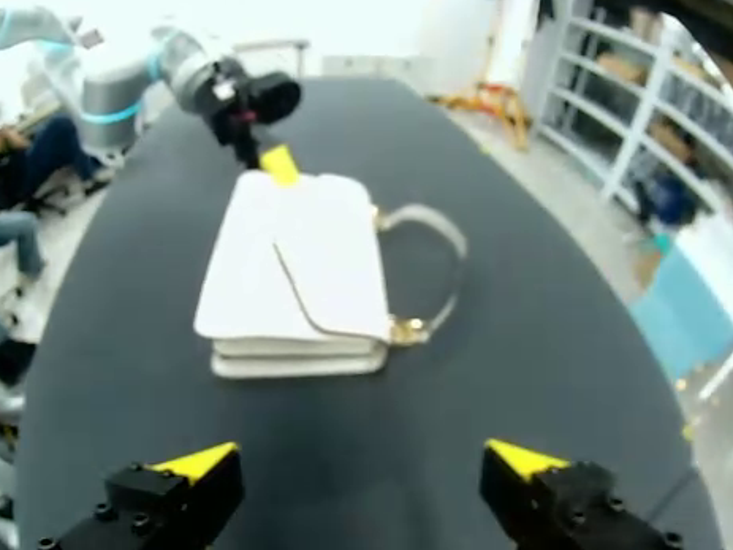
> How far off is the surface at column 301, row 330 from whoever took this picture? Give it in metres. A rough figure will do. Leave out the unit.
0.21
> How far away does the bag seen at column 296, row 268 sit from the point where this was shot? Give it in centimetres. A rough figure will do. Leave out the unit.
24
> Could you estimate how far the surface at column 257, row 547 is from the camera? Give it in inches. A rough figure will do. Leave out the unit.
6
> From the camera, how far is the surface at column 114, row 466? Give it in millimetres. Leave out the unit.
170
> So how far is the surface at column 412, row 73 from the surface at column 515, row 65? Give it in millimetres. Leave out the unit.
1150
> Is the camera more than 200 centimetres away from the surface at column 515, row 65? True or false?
true
